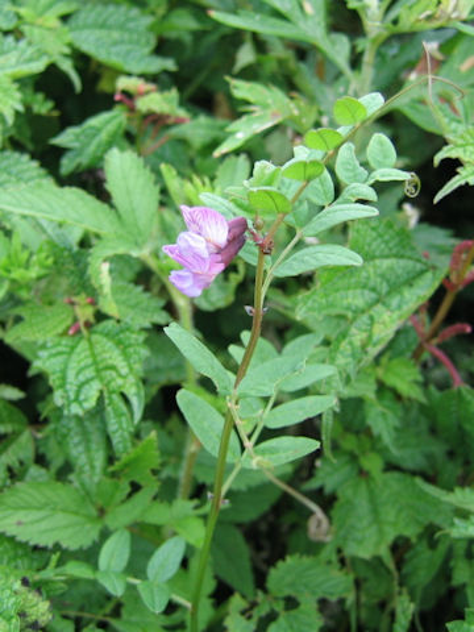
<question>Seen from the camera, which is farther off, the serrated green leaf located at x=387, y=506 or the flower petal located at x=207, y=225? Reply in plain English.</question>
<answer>Comparing the flower petal located at x=207, y=225 and the serrated green leaf located at x=387, y=506, the more distant object is the serrated green leaf.</answer>
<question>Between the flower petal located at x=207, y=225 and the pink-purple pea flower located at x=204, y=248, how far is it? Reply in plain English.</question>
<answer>The segment joining the pink-purple pea flower located at x=204, y=248 and the flower petal located at x=207, y=225 has a length of 0.5 centimetres.</answer>
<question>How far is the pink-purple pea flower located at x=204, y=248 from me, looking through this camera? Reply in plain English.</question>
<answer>The range from the camera to the pink-purple pea flower located at x=204, y=248 is 21.7 centimetres.</answer>
